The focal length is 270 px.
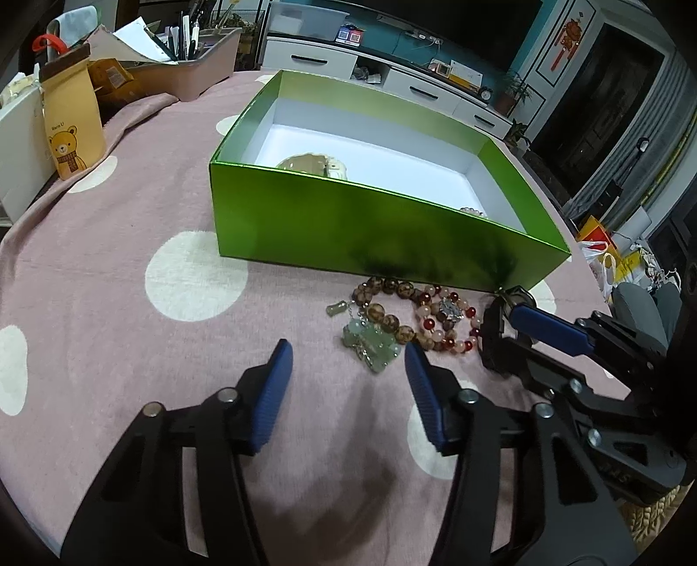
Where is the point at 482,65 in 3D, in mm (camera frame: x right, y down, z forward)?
(1115, -1757, 1505)

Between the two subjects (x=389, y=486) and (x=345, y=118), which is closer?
(x=389, y=486)

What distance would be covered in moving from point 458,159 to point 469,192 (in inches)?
2.04

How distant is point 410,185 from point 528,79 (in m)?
2.64

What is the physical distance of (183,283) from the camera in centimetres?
14.4

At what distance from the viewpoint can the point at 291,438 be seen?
116mm

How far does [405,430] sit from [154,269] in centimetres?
18.4

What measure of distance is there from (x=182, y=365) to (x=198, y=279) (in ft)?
0.18

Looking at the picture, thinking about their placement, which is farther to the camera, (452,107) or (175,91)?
(452,107)

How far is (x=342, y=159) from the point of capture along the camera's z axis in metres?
0.26

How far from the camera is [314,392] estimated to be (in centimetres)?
13.4

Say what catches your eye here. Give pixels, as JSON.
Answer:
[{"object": "brown bead bracelet", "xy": [386, 305]}]

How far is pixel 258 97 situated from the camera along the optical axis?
0.16 meters

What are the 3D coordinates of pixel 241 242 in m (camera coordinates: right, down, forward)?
(-0.064, -0.020, 0.152)

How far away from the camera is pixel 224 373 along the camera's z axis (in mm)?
124

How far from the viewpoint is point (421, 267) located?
0.18 meters

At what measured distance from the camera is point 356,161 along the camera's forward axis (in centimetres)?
26.9

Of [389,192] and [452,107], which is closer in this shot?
[389,192]
